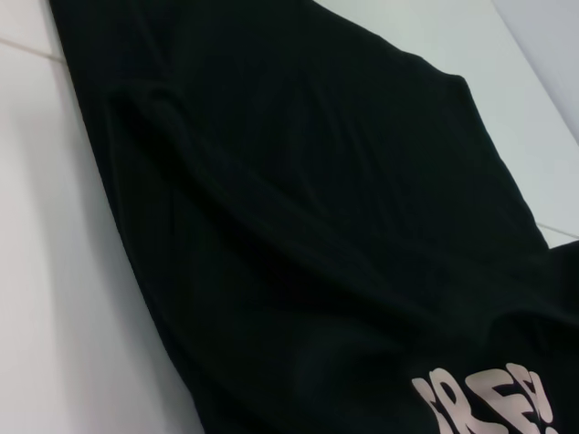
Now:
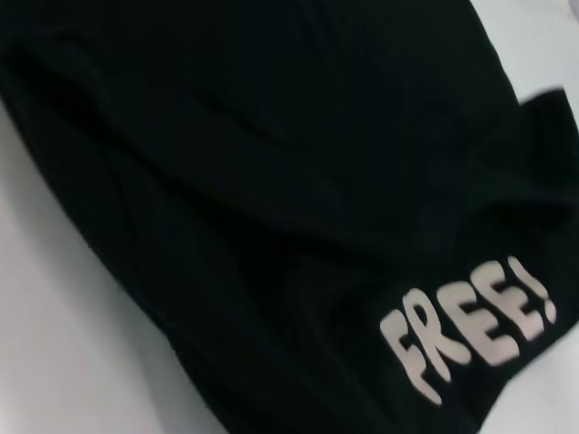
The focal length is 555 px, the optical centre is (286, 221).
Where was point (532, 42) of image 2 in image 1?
out of view
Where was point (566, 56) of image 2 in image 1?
out of view
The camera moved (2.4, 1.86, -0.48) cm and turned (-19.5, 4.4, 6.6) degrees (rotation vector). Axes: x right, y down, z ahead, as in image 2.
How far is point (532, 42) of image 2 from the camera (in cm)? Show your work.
In image 1: out of view, so can't triangulate
Estimated depth ≈ 59.5 cm
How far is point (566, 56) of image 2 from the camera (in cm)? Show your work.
In image 1: out of view, so can't triangulate
Estimated depth ≈ 64.6 cm
